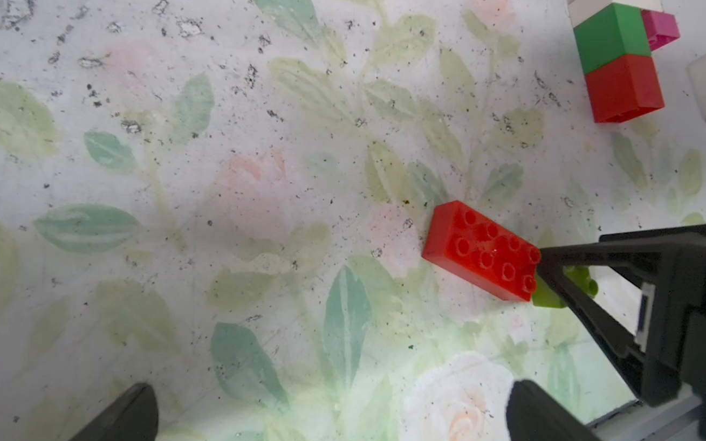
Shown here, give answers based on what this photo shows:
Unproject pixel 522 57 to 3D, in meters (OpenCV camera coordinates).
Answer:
(0.125, -0.114, 0.269)

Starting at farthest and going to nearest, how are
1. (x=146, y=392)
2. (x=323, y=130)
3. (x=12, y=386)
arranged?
(x=323, y=130) > (x=12, y=386) > (x=146, y=392)

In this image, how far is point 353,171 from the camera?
0.658 ft

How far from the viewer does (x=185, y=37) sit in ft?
0.569

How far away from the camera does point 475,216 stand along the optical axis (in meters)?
0.204

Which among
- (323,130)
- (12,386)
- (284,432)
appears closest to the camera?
(12,386)

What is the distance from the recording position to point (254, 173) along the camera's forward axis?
0.178 m

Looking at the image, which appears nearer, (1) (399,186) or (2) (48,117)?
(2) (48,117)

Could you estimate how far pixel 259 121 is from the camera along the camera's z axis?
183mm

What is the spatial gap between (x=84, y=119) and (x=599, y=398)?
330 millimetres

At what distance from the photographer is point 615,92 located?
0.908ft

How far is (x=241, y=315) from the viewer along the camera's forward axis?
0.168m

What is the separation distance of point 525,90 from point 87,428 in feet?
0.957

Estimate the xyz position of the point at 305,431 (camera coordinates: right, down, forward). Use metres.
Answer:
(-0.023, 0.091, 0.173)

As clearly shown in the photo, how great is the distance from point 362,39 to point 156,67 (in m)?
0.116

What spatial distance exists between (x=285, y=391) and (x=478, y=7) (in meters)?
0.265

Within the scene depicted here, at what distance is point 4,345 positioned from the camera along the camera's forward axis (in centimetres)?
13.3

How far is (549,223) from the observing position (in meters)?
0.256

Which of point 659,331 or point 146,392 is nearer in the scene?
point 146,392

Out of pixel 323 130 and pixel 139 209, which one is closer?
pixel 139 209

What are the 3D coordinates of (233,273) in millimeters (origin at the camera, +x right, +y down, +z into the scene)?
(-56, 22, 169)

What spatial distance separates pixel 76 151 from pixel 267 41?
104 mm

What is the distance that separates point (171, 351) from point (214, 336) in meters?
0.018
